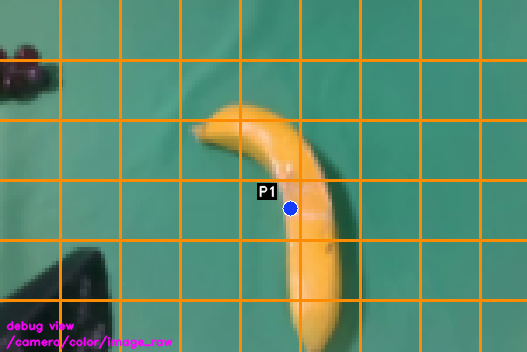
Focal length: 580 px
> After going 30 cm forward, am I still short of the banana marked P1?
No.
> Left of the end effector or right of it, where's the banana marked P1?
left
